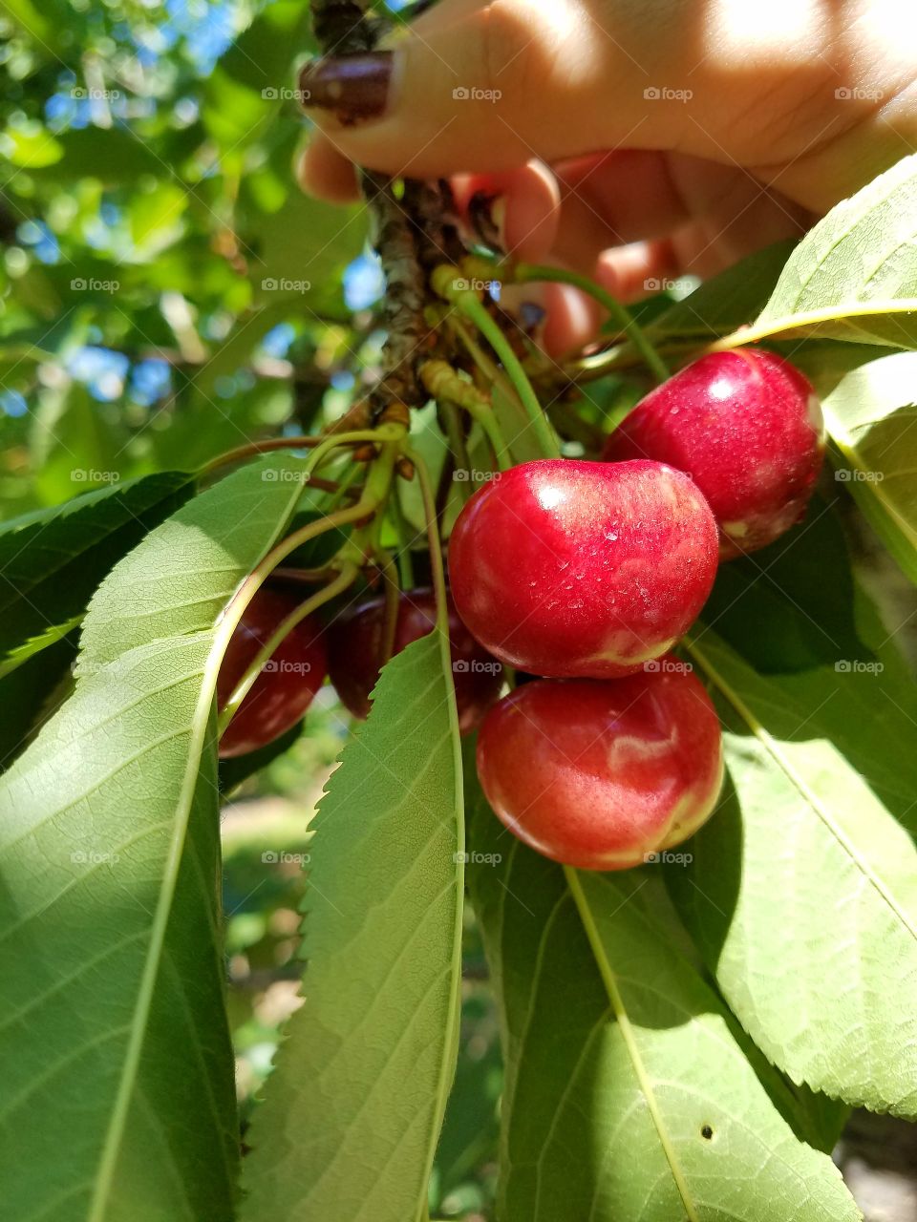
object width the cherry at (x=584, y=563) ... 0.024 m.
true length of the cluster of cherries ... 0.067 m.
